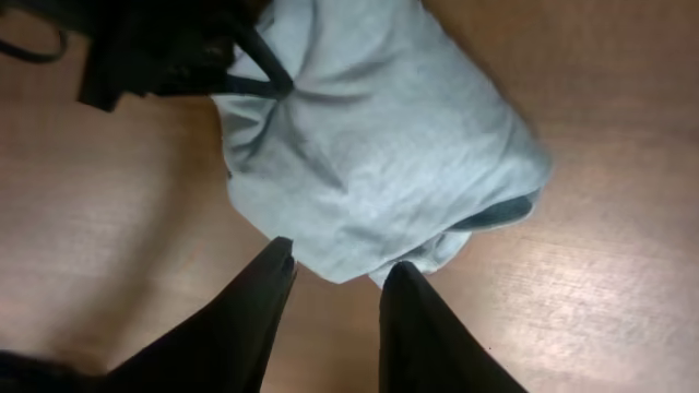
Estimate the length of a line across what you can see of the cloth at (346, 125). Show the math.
Actual size ≈ 20.7 cm
Edge pixels: (259, 26), (456, 251)
Size in the image = √((456 − 259)² + (251 − 26)²) = 299 px
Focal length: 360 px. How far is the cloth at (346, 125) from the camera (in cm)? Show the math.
Distance from the camera = focal length × actual size ÷ size in the image = 360 × 20.7 ÷ 299 = 24.9 cm
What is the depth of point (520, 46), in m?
0.218
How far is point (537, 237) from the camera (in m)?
0.254
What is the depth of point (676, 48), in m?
0.202
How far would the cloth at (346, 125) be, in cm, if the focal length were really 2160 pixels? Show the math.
Distance from the camera = focal length × actual size ÷ size in the image = 2160 × 20.7 ÷ 299 = 149.5 cm
